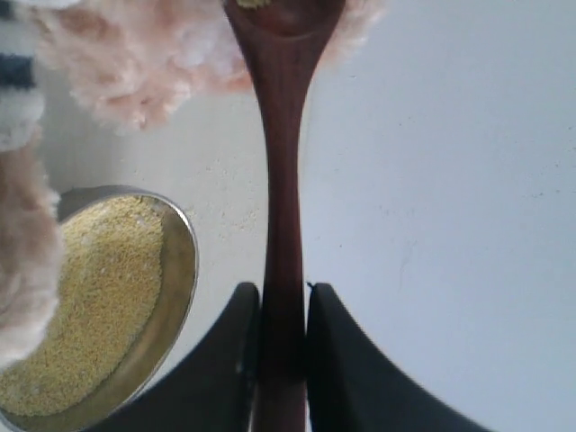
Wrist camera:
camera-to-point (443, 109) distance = 47.0 cm
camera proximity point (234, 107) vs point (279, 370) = Point (279, 370)
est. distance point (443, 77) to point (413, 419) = 45.5 cm
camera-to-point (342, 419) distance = 6.3 cm
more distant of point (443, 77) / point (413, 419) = Point (443, 77)
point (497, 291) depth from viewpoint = 47.9 cm
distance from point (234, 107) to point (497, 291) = 33.7 cm
